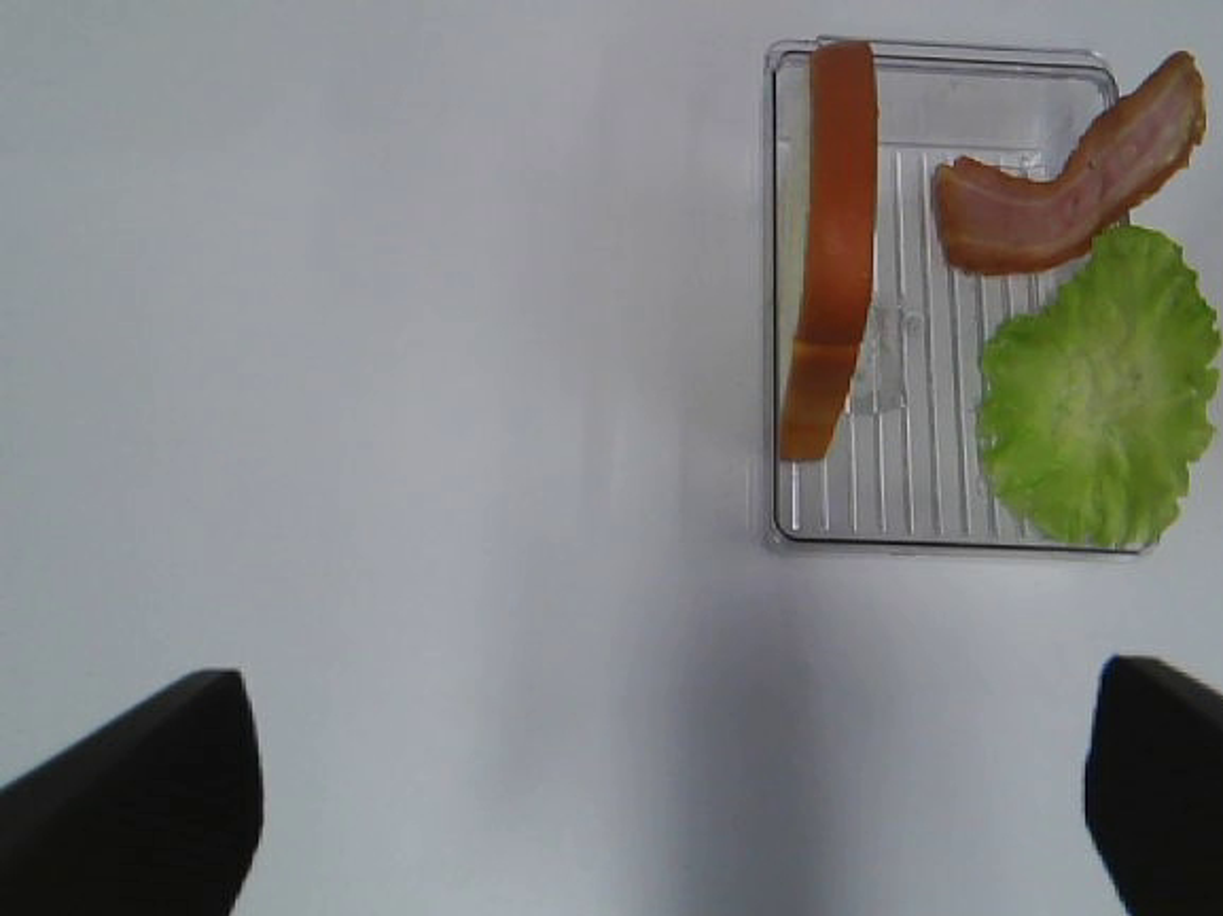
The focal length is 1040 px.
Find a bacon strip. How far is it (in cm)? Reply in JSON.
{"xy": [1001, 221], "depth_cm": 43.2}
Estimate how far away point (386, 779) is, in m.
0.367
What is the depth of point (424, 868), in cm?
36.0
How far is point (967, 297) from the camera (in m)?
0.429
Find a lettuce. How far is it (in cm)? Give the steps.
Location: (1099, 382)
Opposite edges: (1087, 543), (1109, 230)
Size in pixels = sqrt((1109 - 1087)**2 + (543 - 230)**2) = 314 px
Actual size ~ 11.5 cm
Depth = focal length * actual size / size in pixels = 1040 * 11.5 / 314 = 38.1 cm
